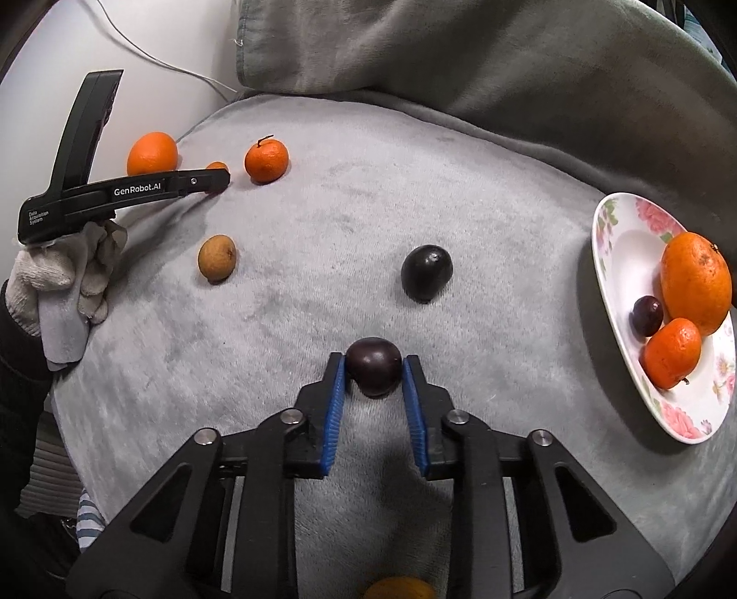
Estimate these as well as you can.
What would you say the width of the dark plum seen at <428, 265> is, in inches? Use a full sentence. The true width of the dark plum seen at <428, 265> is 1.1 in.
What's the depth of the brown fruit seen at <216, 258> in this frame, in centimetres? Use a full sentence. Seen from the camera, the brown fruit seen at <216, 258> lies at a depth of 14.6 cm.
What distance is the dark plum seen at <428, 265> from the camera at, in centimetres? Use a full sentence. The dark plum seen at <428, 265> is at a depth of 12.8 cm.
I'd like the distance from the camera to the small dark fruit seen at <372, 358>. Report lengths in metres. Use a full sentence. The distance between the lens and the small dark fruit seen at <372, 358> is 0.112 m.
